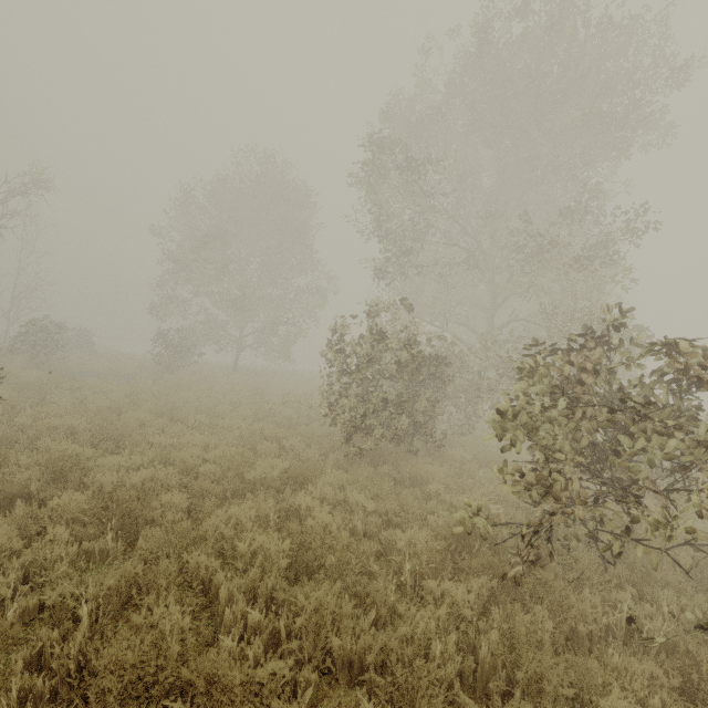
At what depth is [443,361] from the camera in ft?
33.0

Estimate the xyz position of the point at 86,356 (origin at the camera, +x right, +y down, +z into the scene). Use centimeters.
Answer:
(-1849, 19, 2450)

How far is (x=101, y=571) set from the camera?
411 cm

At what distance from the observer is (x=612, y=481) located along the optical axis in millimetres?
4484

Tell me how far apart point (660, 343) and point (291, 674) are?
16.8 feet

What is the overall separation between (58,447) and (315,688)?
611cm

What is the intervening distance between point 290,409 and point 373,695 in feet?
36.7

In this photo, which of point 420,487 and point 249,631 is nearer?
point 249,631

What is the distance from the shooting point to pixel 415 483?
26.0ft

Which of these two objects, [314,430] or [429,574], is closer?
[429,574]

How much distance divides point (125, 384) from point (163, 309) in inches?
473

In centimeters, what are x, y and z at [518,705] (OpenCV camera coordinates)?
(126, 269, 271)

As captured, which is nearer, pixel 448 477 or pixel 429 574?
pixel 429 574

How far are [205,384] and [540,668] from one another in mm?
17251

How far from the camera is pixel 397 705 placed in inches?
112

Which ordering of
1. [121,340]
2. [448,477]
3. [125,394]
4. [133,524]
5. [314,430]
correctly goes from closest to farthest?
[133,524] → [448,477] → [314,430] → [125,394] → [121,340]

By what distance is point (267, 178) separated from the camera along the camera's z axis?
2242 cm

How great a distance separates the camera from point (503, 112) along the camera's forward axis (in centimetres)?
1351

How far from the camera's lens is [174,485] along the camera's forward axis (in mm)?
5398

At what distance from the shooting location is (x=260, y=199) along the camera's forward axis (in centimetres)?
2338

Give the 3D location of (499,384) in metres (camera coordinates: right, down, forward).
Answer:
(4.93, 1.03, 12.00)

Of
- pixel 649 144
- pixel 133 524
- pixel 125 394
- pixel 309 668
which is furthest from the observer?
pixel 649 144

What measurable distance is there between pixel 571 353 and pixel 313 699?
16.5 feet
